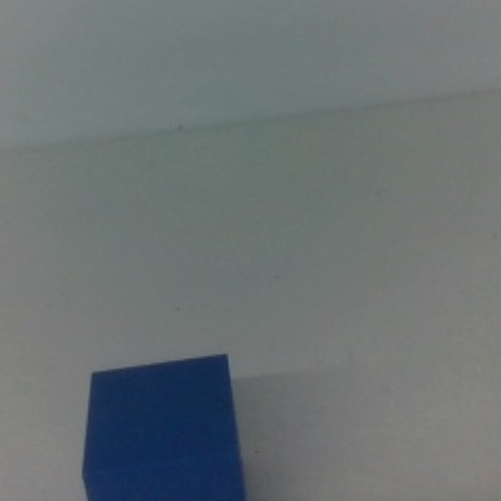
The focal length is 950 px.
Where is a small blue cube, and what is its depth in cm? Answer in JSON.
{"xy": [164, 449], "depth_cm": 30.6}
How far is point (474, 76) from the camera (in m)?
0.635
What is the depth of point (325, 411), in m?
0.387
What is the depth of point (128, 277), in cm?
49.7
